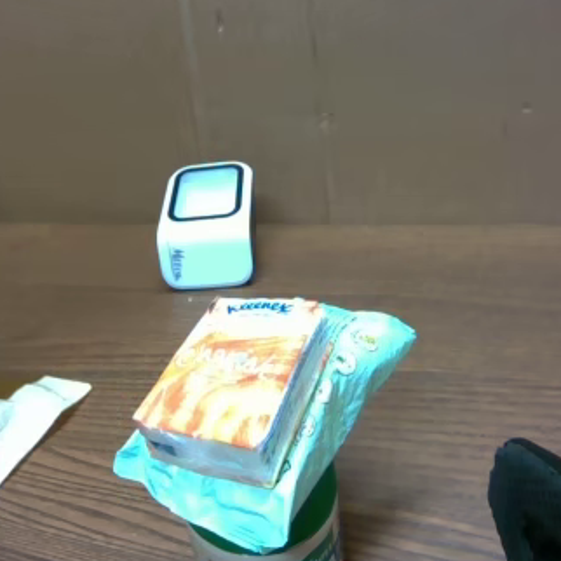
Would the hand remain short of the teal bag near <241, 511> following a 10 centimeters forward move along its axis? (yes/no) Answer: No.
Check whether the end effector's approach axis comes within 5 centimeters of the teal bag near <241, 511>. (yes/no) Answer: No.
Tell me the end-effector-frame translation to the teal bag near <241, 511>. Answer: Right 0.6 centimeters / down 9.0 centimeters / forward 7.0 centimeters.
